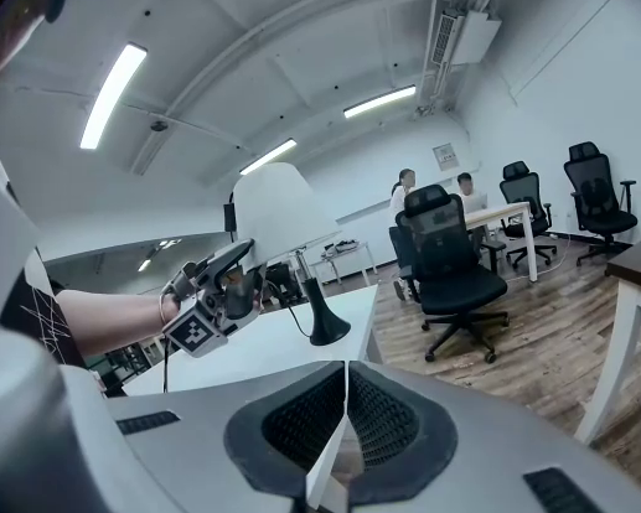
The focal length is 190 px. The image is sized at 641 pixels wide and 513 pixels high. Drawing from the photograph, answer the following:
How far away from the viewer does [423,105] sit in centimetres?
293.6

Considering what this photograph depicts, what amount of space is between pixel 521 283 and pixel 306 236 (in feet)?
7.125

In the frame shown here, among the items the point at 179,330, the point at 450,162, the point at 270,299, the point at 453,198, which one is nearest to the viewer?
the point at 179,330

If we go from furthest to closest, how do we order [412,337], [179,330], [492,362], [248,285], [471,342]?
[412,337], [471,342], [492,362], [248,285], [179,330]

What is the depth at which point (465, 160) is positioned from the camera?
125.34 inches

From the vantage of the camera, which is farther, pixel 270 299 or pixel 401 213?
pixel 270 299

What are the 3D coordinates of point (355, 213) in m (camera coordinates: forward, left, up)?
(4.345, -0.808, 1.024)

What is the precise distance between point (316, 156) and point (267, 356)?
4.757 m

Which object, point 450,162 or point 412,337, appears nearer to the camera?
point 412,337

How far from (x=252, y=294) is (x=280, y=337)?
0.286 m

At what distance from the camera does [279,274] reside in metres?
3.630

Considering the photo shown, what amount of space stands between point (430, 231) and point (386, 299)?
1.391 m

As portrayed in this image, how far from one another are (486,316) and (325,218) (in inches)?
55.25

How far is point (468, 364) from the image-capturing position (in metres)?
0.816

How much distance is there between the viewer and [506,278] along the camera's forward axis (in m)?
1.411

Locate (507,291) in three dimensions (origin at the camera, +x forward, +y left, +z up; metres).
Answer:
(1.217, -1.730, -0.307)

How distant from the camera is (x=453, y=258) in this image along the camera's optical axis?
1.166m

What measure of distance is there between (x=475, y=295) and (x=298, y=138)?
4233 millimetres

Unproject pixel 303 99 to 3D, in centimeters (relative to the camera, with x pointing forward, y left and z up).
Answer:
(279.2, 37.7, 272.7)

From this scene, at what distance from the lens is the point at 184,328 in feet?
0.675

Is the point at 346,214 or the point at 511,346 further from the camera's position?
the point at 346,214

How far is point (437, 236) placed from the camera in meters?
1.225

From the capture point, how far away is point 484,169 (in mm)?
2899
